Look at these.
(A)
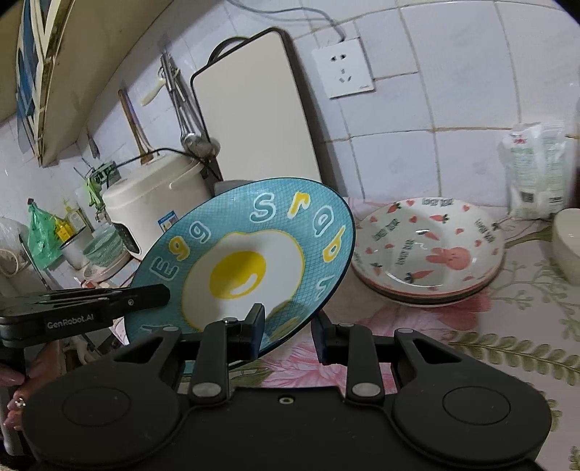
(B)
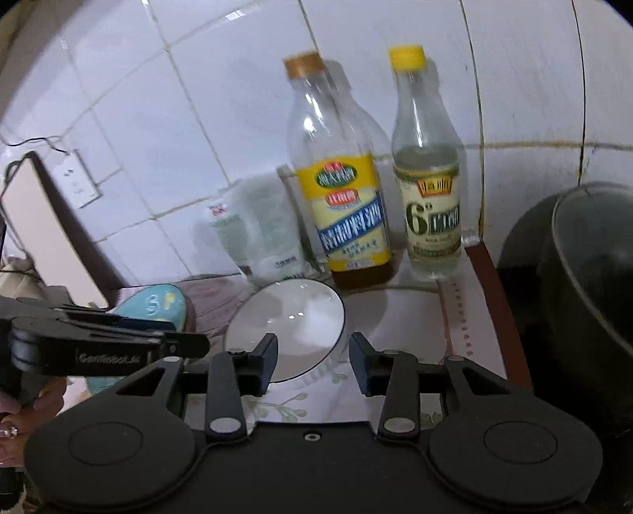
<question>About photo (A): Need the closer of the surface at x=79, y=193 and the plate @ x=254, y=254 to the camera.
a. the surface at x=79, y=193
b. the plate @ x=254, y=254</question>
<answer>b.</answer>
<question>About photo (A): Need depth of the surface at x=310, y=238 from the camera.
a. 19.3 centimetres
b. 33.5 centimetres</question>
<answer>a.</answer>
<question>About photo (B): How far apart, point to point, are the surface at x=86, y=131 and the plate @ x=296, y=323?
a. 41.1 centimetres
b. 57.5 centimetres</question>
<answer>a.</answer>
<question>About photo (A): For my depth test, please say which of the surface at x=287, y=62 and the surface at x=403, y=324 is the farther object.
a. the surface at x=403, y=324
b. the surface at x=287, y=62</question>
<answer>b.</answer>
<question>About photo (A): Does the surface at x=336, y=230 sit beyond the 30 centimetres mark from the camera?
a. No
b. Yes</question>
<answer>a.</answer>
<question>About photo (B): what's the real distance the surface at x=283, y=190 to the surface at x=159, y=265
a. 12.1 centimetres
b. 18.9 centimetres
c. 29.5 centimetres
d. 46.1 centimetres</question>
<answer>c.</answer>
